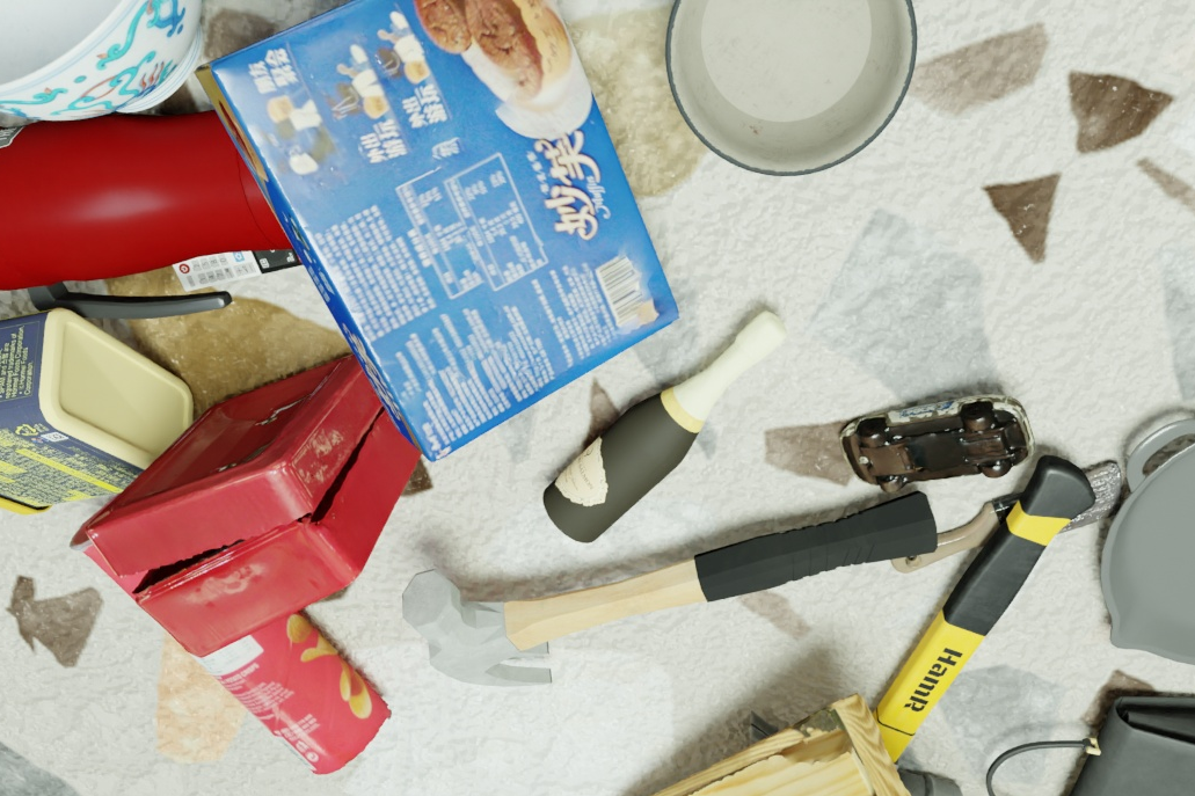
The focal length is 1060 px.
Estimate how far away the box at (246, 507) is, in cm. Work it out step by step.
Edge pixels: (139, 606), (375, 393)
Real size across the line of sight ≈ 18.1 cm
Size in pixels = √((375 - 139)² + (606 - 393)²) = 318 px
Distance from the camera = focal length · real size / size in pixels = 1060 · 18.1 / 318 = 60.3 cm
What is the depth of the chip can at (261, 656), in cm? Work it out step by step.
Edge pixels: (159, 569), (352, 760)
Real size across the line of sight ≈ 18.2 cm
Size in pixels = √((352 - 159)² + (760 - 569)²) = 272 px
Distance from the camera = focal length · real size / size in pixels = 1060 · 18.2 / 272 = 70.9 cm
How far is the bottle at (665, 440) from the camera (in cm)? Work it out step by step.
Edge pixels: (554, 525), (781, 321)
Real size across the line of sight ≈ 18.2 cm
Size in pixels = √((781 - 554)² + (525 - 321)²) = 305 px
Distance from the camera = focal length · real size / size in pixels = 1060 · 18.2 / 305 = 63.3 cm
